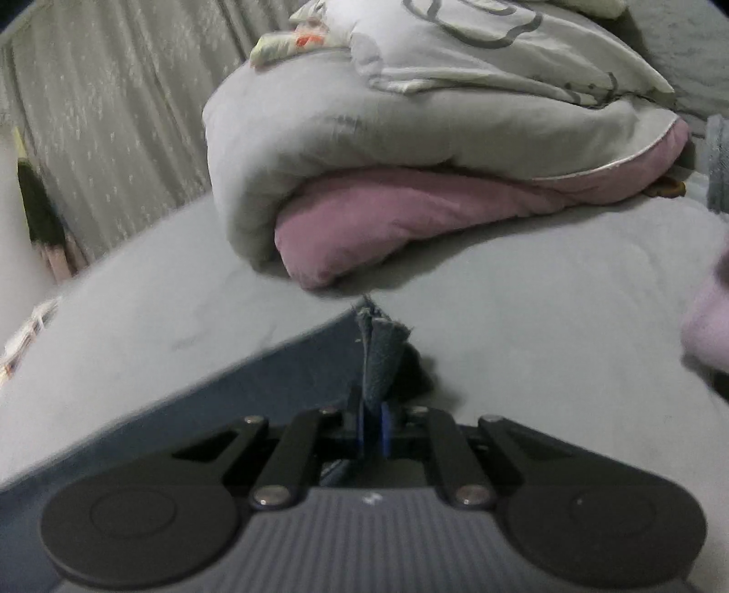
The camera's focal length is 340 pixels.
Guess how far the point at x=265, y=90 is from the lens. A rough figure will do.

The depth is 29 centimeters.

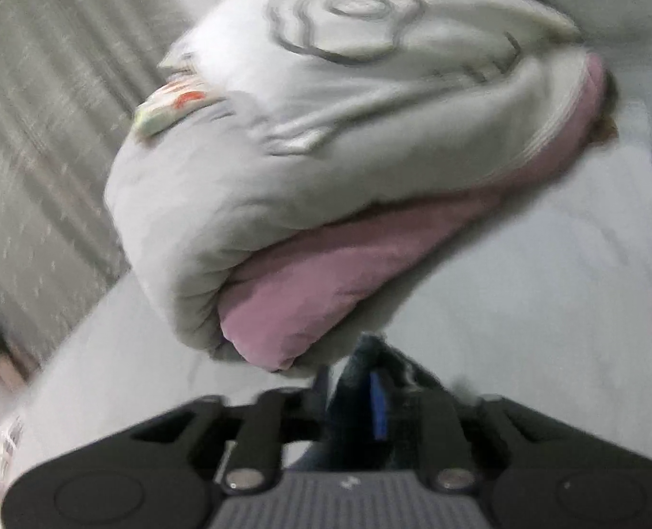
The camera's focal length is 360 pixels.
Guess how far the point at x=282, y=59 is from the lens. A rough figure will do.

The depth is 24 centimeters.

